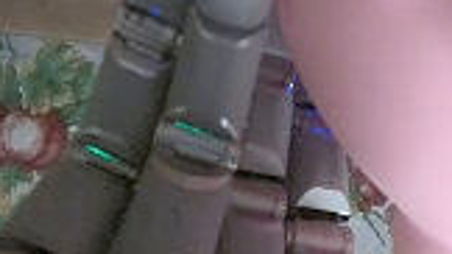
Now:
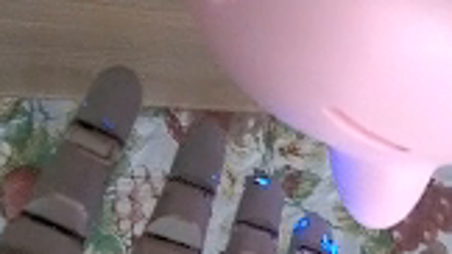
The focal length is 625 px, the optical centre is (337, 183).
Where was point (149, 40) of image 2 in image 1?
out of view
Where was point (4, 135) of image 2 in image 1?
out of view
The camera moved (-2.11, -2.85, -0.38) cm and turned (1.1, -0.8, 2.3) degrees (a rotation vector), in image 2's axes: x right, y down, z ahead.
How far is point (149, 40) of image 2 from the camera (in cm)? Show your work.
Same point in image 1: out of view, so can't triangulate
Depth by eye ≈ 41.6 cm
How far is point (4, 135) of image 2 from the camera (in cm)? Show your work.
Same point in image 1: out of view, so can't triangulate
Depth by eye ≈ 57.5 cm
